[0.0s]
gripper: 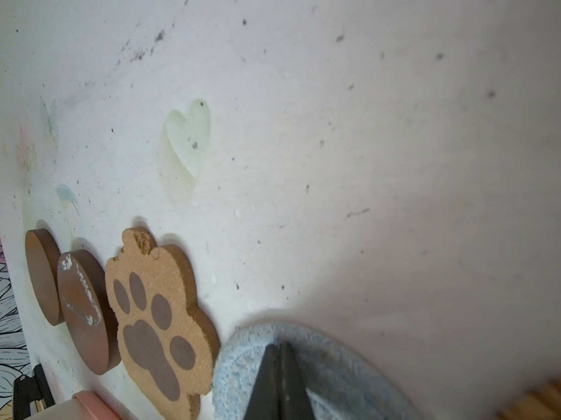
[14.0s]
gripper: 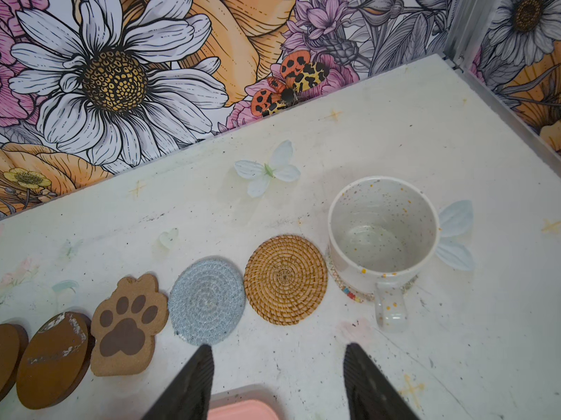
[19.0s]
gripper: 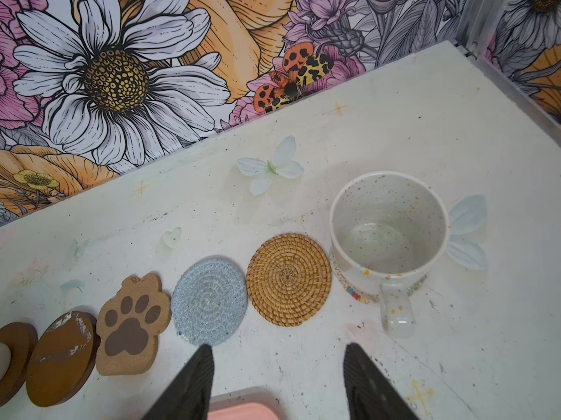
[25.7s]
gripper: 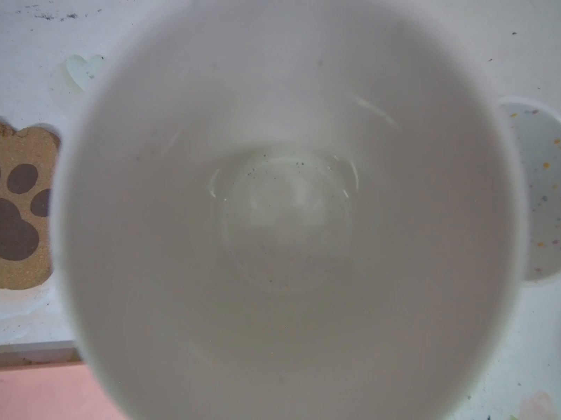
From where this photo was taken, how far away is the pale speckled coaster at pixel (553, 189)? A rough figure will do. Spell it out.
Thirteen centimetres
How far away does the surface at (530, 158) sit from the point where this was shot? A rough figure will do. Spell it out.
Fourteen centimetres
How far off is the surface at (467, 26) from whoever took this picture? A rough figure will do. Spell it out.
Twenty-four centimetres
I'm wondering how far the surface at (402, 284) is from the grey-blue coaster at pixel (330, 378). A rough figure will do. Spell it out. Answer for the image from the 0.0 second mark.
Five centimetres
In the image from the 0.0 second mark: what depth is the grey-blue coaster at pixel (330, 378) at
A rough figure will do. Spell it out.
Nine centimetres
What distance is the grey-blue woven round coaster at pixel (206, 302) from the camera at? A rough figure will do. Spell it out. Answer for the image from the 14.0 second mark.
Thirty centimetres
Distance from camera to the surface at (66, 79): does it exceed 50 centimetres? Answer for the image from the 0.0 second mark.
No
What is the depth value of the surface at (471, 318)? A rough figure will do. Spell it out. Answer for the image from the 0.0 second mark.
Six centimetres
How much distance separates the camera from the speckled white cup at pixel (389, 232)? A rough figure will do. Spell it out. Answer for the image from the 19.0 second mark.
Twenty-seven centimetres
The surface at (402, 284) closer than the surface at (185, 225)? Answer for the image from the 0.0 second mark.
Yes
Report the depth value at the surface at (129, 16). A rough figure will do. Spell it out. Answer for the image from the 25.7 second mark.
Twenty-one centimetres
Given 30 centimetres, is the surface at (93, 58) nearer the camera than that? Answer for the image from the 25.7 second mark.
Yes
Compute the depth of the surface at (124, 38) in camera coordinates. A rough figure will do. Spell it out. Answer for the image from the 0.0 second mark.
Fourteen centimetres
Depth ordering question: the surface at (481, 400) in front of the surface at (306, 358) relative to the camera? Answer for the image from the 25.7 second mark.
No
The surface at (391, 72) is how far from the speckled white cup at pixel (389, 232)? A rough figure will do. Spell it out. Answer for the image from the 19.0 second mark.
Twenty-eight centimetres
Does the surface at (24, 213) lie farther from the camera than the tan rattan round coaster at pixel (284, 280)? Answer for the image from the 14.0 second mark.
Yes
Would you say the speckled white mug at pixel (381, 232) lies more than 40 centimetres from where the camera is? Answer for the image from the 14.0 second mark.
No
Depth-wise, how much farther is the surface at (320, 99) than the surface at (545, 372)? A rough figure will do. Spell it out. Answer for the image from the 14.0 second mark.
Twenty-three centimetres
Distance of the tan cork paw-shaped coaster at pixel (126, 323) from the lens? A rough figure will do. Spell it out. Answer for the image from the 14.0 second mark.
Thirty-one centimetres
